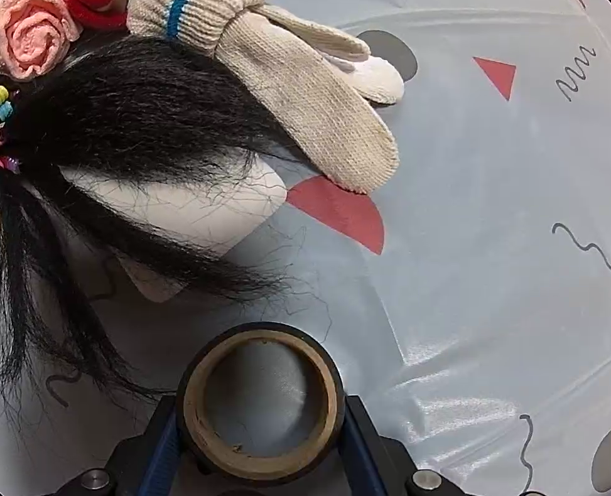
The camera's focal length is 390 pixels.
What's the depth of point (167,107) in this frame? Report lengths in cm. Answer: 9.9cm.
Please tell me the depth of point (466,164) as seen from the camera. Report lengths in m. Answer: Close to 0.143m.
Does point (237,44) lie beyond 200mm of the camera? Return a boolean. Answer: false
